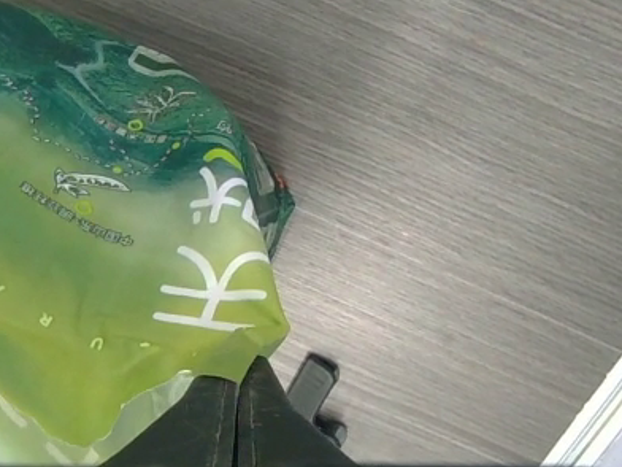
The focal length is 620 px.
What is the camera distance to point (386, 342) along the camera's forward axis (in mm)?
353

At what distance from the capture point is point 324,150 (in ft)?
1.07

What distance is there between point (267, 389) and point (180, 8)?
0.833 ft

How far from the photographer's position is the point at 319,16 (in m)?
0.31

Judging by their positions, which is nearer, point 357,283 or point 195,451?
point 195,451

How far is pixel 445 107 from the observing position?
320 mm

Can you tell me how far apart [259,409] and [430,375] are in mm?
273

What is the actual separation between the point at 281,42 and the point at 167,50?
2.29 inches

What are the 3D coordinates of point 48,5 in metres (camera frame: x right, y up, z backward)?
(-0.135, 0.117, -0.316)

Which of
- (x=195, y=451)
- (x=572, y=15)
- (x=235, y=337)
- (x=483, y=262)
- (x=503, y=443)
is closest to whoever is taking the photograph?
(x=195, y=451)

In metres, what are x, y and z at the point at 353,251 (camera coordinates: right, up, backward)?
(0.022, -0.010, -0.341)

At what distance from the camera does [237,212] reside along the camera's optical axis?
18.0 centimetres

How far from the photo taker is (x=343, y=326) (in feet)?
1.15

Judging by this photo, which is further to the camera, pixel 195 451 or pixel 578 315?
pixel 578 315

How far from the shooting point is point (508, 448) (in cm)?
36.5

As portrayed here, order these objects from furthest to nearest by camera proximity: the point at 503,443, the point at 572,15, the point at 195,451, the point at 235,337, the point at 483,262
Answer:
the point at 503,443
the point at 483,262
the point at 572,15
the point at 235,337
the point at 195,451

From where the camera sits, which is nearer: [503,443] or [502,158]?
[502,158]

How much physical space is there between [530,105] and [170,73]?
174 millimetres

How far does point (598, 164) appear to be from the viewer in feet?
1.06

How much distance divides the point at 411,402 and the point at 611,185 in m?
0.15

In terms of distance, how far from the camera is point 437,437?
14.41 inches

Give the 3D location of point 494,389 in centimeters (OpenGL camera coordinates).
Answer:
(10.3, -8.9, -35.6)

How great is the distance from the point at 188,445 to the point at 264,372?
4.0cm
